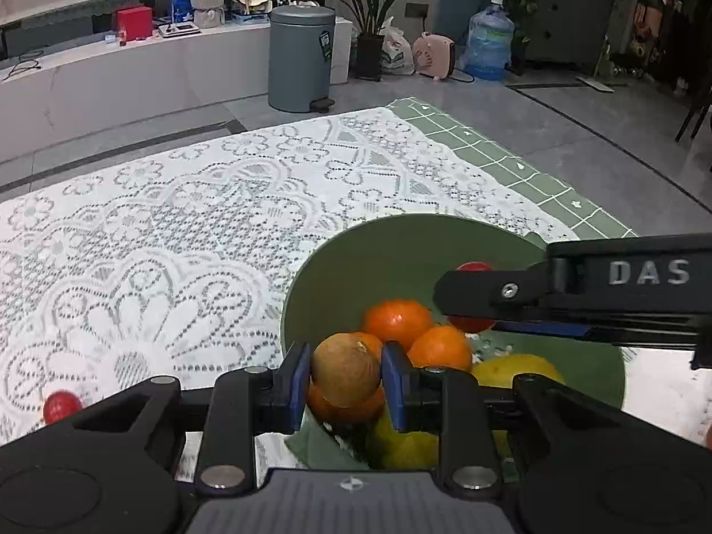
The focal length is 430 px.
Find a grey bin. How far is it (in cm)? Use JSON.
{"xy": [301, 30], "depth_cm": 140.7}
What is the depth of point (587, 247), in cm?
9.7
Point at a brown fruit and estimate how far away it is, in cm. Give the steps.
Location: (346, 368)
Opposite edges: (319, 389), (370, 351)
Size in the image = √((370 − 319)² + (389 − 351)²) = 64 px
True size ≈ 2.2 cm
Depth = focal length × true size ÷ size in the image = 430 × 2.2 ÷ 64 = 14.8 cm
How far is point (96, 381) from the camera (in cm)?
24.9
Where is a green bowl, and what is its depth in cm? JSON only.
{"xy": [394, 256], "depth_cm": 29.4}
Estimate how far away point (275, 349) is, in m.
0.292
